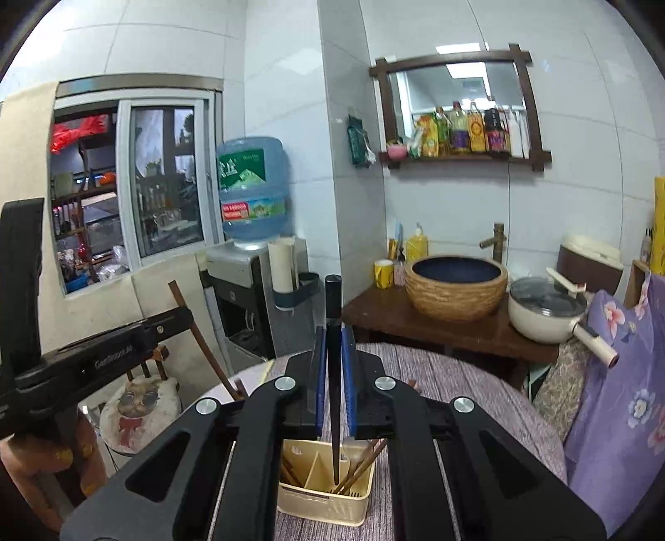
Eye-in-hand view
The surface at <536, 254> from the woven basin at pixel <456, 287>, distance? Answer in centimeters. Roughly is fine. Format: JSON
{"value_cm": 53}

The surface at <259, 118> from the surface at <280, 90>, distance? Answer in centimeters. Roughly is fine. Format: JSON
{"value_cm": 17}

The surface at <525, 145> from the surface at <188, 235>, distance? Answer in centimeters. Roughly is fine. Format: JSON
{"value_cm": 144}

